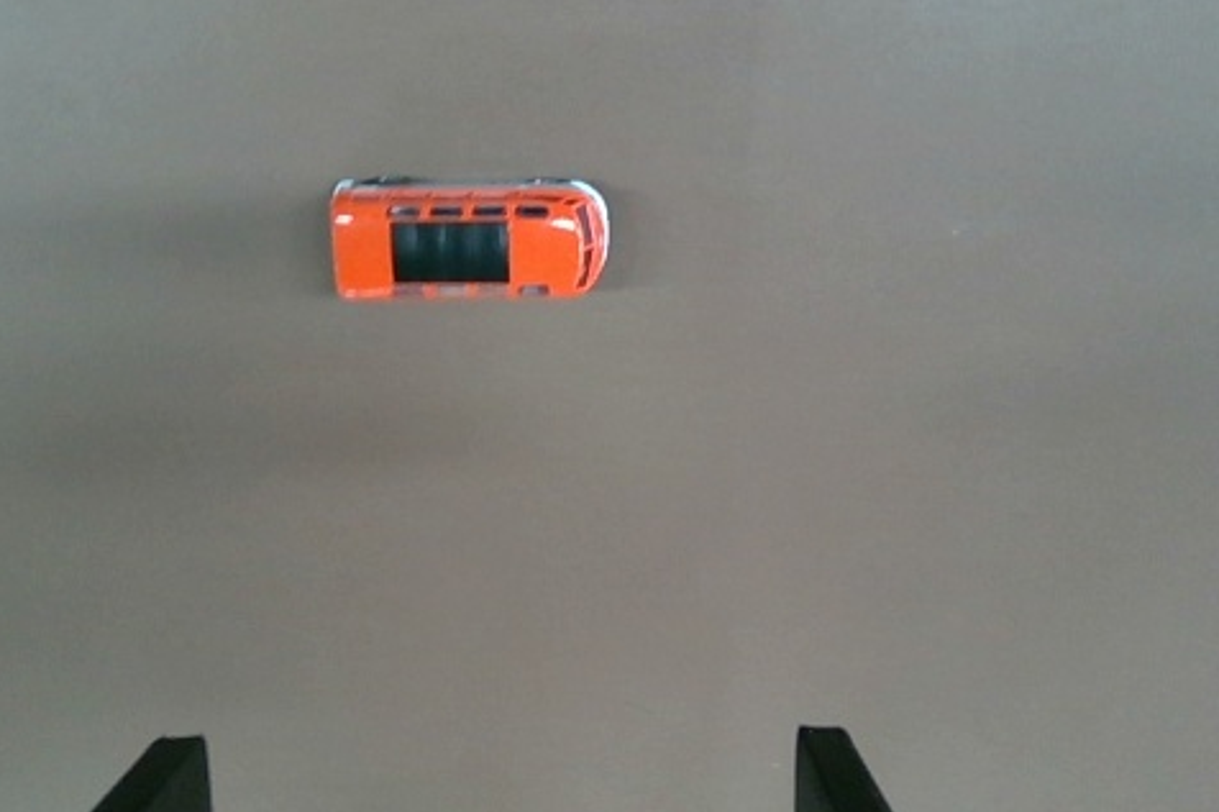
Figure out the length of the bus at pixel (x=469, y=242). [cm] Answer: 11.9 centimeters
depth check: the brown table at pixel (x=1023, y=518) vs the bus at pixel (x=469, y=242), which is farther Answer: the brown table
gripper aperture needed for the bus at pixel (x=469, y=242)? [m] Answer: 0.051 meters
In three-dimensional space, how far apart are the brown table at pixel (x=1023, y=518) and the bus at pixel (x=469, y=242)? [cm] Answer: 32.6 centimeters
